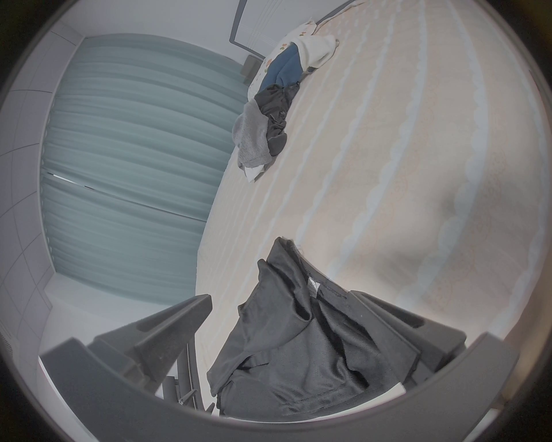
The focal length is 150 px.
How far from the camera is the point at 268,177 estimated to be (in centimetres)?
36.0

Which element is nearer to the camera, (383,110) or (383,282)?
(383,282)

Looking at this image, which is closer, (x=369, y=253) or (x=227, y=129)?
(x=369, y=253)

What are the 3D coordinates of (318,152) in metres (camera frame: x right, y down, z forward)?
(0.070, -0.112, 0.225)

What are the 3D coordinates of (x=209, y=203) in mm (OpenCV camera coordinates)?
(-721, -195, 1528)

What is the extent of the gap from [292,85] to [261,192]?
0.361 m

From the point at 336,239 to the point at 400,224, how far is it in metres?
0.071

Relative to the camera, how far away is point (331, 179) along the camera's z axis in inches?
7.42

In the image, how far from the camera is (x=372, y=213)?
5.16 inches

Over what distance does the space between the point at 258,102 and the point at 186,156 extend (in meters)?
1.261

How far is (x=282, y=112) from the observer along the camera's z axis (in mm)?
376

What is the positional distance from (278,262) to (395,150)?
7.93 inches

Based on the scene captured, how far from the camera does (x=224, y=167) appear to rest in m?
1.431

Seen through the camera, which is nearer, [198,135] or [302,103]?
[302,103]

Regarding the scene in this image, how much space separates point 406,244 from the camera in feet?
0.318

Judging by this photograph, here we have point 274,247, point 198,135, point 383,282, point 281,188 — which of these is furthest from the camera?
point 198,135

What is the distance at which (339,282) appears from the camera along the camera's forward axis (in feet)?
0.471

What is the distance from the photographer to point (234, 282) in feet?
1.275

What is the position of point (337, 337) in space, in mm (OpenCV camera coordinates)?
(58, 111, 113)

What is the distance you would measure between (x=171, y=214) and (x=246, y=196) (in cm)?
140.7

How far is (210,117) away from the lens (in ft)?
3.881

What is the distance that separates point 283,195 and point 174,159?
1.473 meters

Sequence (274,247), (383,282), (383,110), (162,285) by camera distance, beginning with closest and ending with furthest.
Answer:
(383,282), (383,110), (274,247), (162,285)
